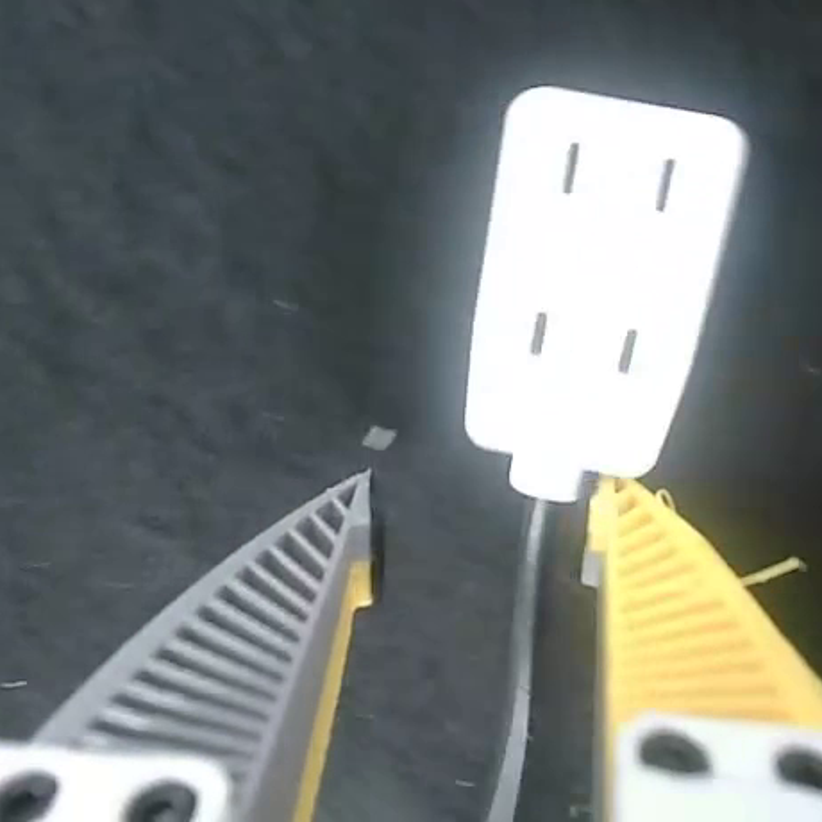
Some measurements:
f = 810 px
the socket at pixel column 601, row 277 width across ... 32 mm
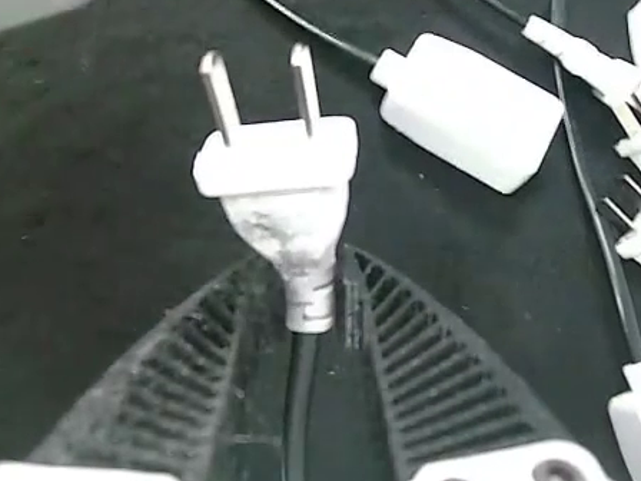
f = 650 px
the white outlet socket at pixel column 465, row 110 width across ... 33 mm
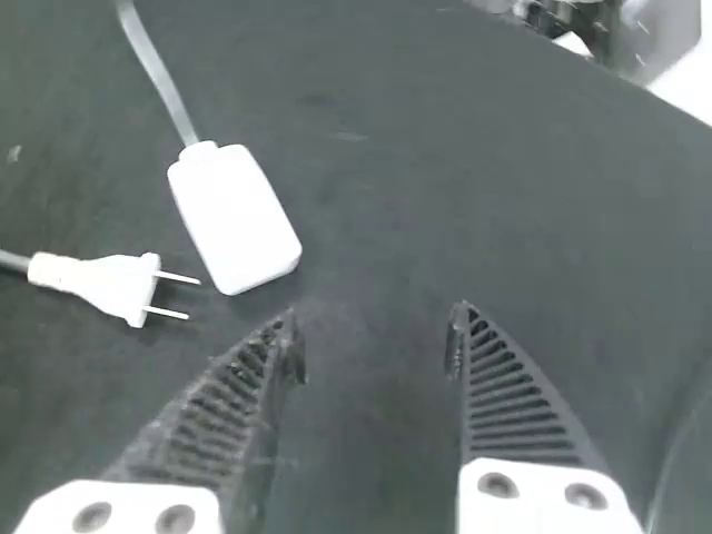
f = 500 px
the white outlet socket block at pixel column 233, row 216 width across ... 33 mm
